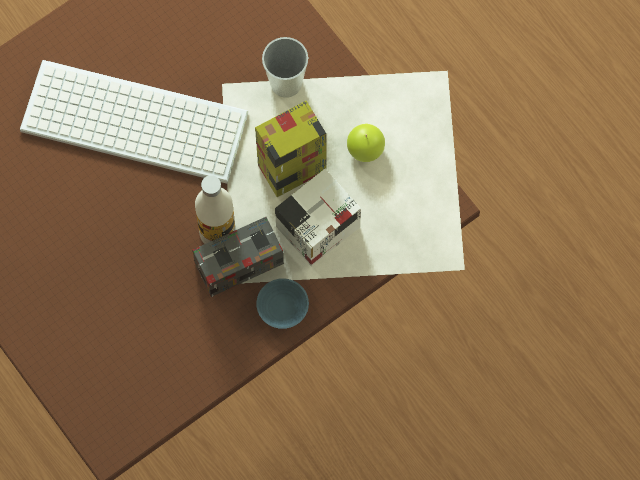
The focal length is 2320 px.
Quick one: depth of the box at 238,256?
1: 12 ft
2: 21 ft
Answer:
1
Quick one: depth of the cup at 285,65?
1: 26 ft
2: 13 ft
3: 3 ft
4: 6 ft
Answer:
2
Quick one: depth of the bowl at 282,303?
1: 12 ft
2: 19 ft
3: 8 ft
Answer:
1
